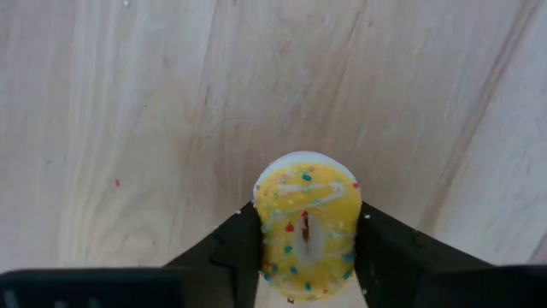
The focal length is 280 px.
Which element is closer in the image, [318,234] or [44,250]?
[318,234]

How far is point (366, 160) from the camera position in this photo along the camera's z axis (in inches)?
4.11

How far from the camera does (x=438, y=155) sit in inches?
4.03

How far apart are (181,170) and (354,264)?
7.2 centimetres

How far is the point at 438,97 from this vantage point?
9.7 cm

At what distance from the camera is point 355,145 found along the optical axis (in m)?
0.103

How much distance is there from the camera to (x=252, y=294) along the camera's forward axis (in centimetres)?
8.1

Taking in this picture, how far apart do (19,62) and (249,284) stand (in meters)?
0.114

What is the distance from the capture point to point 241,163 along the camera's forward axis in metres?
0.107

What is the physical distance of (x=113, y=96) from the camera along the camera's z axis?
102 millimetres

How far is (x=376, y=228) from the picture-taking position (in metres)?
0.078

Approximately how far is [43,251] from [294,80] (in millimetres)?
133

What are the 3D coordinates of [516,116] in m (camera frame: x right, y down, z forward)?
(0.086, -0.014, 0.097)

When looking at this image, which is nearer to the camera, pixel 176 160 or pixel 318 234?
pixel 318 234

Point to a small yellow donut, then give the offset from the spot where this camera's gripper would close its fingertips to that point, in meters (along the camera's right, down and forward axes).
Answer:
[305, 224], offset (-0.001, 0.002, -0.023)

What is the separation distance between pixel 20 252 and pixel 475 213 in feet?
0.642

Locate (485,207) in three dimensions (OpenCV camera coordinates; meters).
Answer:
(0.082, 0.020, 0.107)
